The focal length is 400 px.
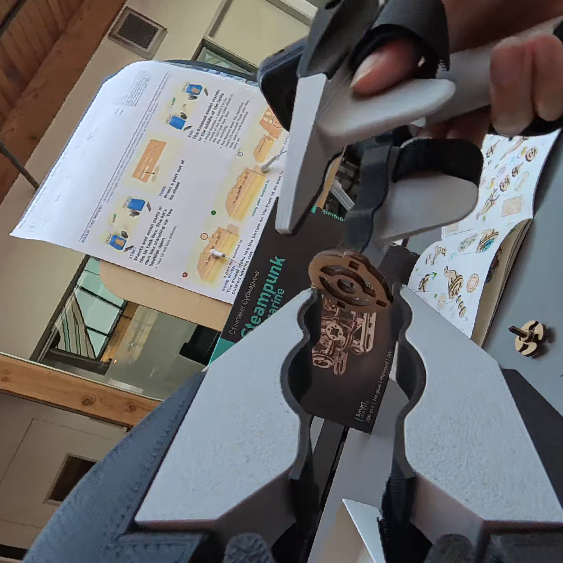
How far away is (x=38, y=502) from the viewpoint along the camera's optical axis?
4.153 metres

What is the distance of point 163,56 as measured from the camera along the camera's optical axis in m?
4.764

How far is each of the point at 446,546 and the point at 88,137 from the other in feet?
2.273

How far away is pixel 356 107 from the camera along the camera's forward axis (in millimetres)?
157

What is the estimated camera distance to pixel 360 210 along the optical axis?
0.188 metres

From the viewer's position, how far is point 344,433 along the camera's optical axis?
467 millimetres

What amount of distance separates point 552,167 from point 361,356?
23.2 cm

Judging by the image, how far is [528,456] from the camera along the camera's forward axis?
0.063 metres

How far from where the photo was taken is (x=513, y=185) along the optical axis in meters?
0.292

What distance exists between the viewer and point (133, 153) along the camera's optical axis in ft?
1.926

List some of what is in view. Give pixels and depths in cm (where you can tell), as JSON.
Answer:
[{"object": "open booklet", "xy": [497, 222]}, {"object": "pin", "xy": [530, 338], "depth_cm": 20.6}, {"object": "round wooden disc", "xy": [349, 280], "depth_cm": 13.2}, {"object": "instruction sheet", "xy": [160, 170], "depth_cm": 57.2}]

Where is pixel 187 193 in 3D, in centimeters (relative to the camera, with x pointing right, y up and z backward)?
(-10.8, 10.6, -55.6)

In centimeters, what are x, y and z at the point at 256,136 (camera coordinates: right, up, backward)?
(-2.3, 18.5, -56.7)
